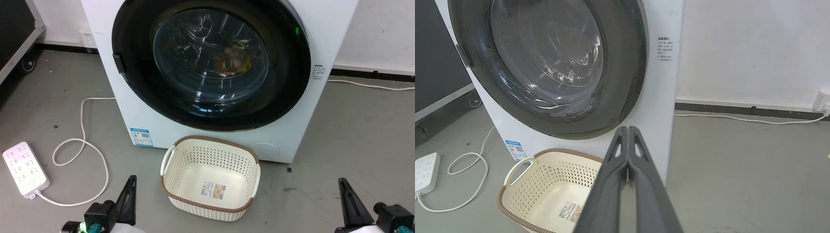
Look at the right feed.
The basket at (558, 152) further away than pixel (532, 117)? Yes
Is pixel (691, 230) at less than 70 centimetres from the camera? Yes
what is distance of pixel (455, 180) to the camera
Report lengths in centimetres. Roughly 74.7 centimetres
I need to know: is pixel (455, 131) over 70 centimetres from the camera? Yes
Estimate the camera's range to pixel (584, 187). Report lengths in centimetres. Roughly 65.9 centimetres
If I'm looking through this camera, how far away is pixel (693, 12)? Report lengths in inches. Roughly 31.3 inches
